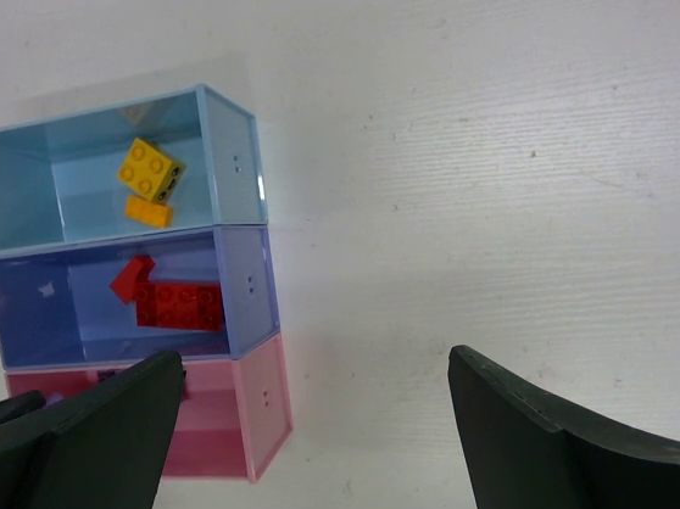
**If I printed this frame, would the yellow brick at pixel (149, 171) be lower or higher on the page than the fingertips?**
Higher

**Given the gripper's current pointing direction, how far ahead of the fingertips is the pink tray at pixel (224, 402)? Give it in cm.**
8.6 cm

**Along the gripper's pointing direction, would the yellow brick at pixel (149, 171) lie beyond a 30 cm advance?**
No

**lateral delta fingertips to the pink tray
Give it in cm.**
Left by 7.2 cm

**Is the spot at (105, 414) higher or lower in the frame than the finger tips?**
Lower

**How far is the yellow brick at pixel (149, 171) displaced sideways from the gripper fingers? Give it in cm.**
Left by 11.5 cm

